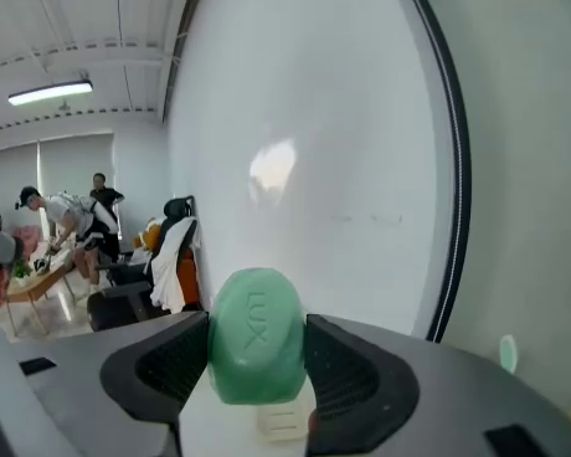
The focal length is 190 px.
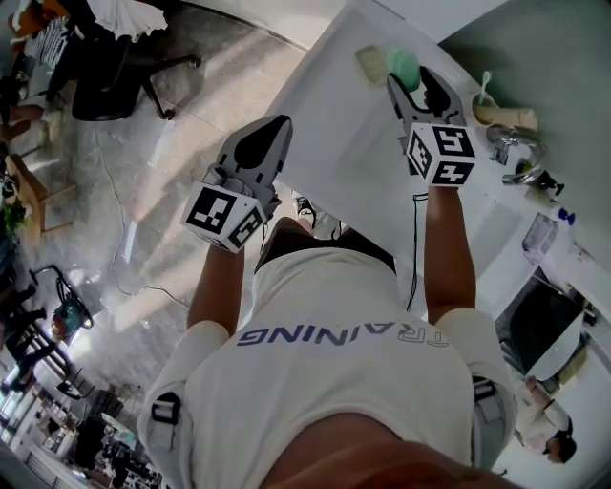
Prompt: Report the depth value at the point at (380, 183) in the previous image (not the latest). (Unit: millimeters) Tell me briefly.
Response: 227 millimetres, roughly.

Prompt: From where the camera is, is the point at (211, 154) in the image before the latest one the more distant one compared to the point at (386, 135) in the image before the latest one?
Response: yes

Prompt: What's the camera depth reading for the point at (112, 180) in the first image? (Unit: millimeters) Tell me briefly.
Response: Approximately 2619 millimetres.

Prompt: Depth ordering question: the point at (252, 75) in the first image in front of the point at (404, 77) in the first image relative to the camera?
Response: no

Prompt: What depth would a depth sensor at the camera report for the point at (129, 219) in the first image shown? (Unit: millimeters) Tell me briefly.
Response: 2785 millimetres, roughly.

